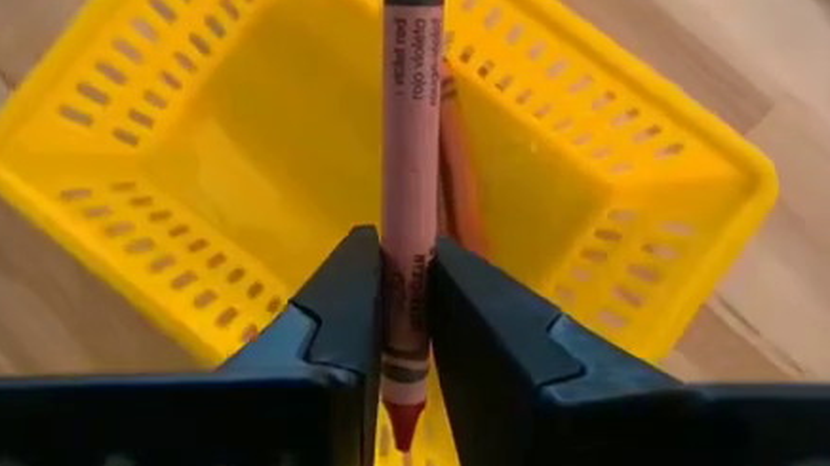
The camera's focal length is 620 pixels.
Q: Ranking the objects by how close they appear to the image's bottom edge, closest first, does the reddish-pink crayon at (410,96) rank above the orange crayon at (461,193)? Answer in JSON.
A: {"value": "no"}
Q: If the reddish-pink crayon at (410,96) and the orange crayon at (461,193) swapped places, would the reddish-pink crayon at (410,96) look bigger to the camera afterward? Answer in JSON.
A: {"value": "no"}
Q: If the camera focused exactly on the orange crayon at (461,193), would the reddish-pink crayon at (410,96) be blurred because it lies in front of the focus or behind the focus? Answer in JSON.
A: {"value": "in front of the focus"}
